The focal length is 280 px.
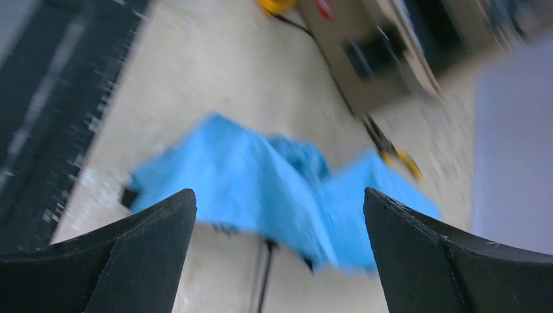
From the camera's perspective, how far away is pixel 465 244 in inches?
2.95

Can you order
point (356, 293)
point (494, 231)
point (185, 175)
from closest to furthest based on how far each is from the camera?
1. point (185, 175)
2. point (356, 293)
3. point (494, 231)

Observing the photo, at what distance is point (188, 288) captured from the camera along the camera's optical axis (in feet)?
1.188

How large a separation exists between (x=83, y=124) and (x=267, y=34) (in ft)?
1.003

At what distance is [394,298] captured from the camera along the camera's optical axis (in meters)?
0.105

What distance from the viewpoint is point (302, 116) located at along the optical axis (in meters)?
0.475

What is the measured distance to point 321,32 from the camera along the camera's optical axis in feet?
1.560

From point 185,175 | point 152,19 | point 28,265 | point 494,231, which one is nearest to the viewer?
point 28,265

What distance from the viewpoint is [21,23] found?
33.3cm

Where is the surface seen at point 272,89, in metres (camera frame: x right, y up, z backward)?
(-0.016, 0.115, -0.461)

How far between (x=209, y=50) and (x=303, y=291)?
0.391 m

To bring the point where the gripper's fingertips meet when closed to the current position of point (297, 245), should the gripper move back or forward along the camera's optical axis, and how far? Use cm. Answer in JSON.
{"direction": "forward", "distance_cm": 12.5}

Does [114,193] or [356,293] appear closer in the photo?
[114,193]

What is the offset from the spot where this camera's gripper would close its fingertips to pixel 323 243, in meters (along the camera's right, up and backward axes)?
(0.041, -0.051, -0.116)

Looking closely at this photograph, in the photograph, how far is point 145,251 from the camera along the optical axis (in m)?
0.093

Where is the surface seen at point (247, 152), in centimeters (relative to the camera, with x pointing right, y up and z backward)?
(-3.6, 0.8, -30.1)

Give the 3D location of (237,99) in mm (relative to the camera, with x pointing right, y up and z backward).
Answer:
(-69, 93, -433)

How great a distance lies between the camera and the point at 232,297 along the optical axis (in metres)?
0.382

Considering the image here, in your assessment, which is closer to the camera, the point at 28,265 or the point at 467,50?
the point at 28,265

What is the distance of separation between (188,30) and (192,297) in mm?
375

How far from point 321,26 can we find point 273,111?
0.165 meters

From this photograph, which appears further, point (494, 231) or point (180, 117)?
point (494, 231)

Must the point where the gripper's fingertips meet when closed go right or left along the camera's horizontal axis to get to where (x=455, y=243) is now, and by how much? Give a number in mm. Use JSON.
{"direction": "right", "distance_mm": 49}

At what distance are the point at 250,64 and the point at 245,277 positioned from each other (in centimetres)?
32.1

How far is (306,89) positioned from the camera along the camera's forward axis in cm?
48.8

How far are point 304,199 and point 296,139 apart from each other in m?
0.196

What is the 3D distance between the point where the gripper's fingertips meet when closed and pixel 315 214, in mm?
137
